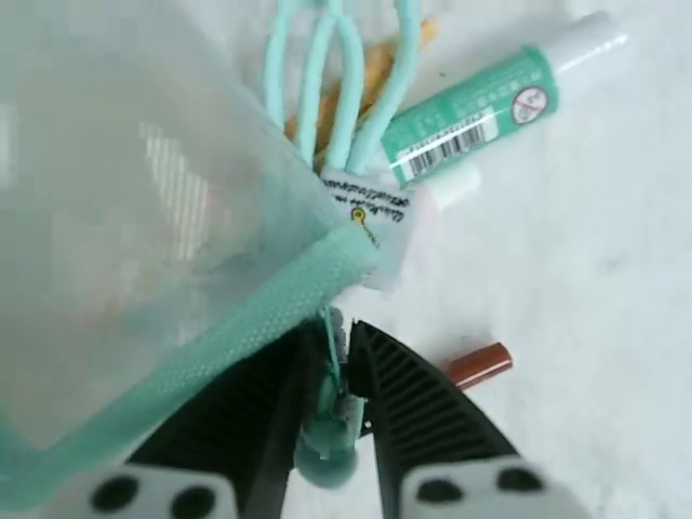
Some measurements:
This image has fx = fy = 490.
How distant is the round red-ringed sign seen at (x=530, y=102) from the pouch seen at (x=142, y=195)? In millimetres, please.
125
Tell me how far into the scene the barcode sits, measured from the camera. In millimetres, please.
153
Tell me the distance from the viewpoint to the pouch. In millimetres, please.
154
